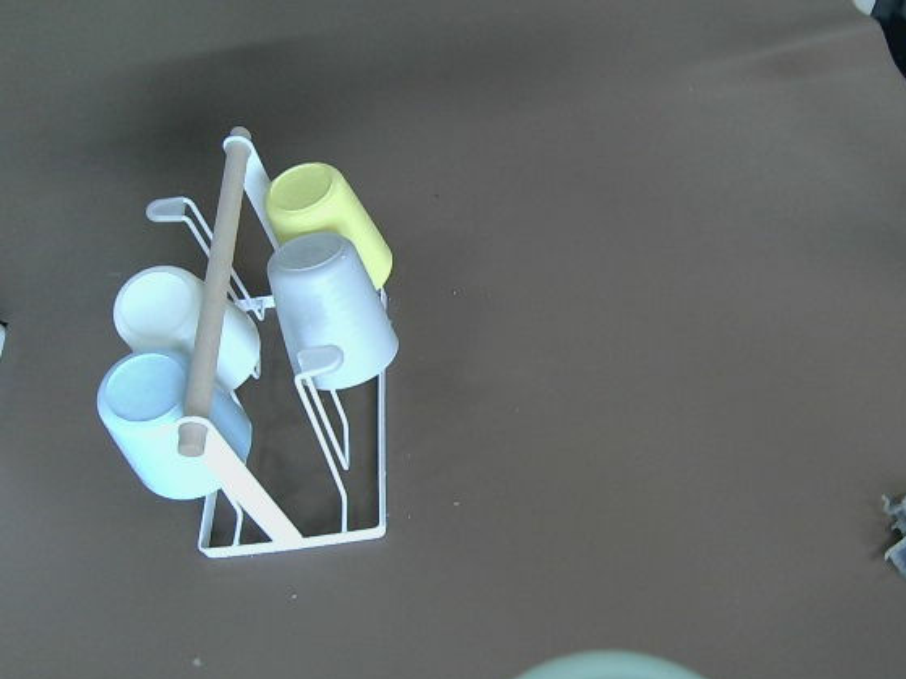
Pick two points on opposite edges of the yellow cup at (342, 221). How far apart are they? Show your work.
True span ≈ 8.9 cm
Endpoints: (271, 187), (387, 243)
Span in the image = sqrt((387 - 271)^2 + (243 - 187)^2) = 129 px
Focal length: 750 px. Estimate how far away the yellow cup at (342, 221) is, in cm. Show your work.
Depth = focal length * true span / span in the image = 750 * 8.9 / 129 = 51.7 cm
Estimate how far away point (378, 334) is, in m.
0.500
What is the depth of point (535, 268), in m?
0.663
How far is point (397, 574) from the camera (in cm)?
52.2
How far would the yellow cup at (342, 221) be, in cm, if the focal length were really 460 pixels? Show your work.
Depth = focal length * true span / span in the image = 460 * 8.9 / 129 = 31.7 cm
